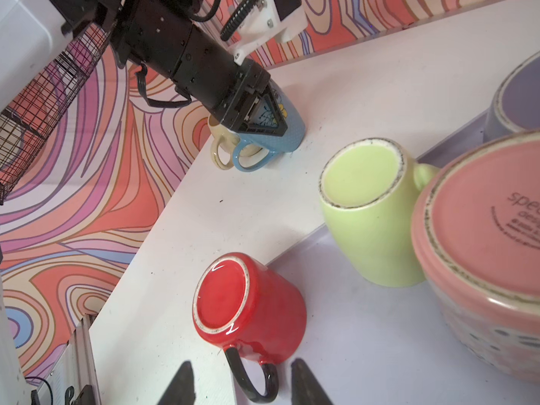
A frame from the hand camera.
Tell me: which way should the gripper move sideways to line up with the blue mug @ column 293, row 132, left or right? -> right
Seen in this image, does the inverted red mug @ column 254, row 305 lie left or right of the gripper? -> right
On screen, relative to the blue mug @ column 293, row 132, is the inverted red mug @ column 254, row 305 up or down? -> down
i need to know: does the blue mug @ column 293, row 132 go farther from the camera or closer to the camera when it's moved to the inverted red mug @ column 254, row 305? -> closer
